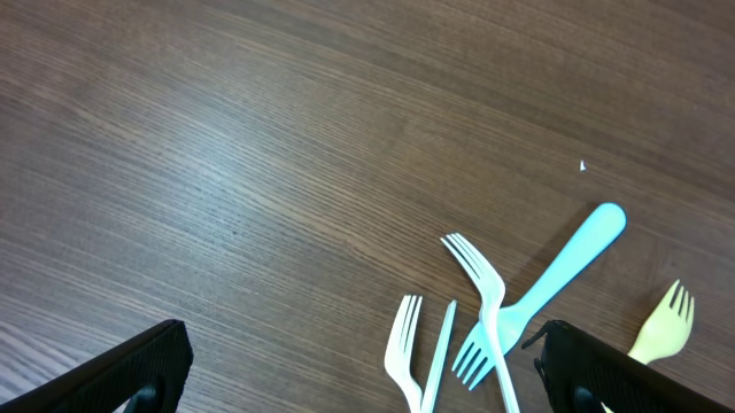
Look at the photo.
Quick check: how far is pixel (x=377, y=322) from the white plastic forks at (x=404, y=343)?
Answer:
0.021 m
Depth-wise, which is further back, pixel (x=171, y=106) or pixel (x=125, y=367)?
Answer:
pixel (x=171, y=106)
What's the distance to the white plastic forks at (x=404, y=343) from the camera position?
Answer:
0.228 m
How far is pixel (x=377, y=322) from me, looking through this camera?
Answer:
0.231 m
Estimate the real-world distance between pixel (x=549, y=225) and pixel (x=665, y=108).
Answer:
0.137 m
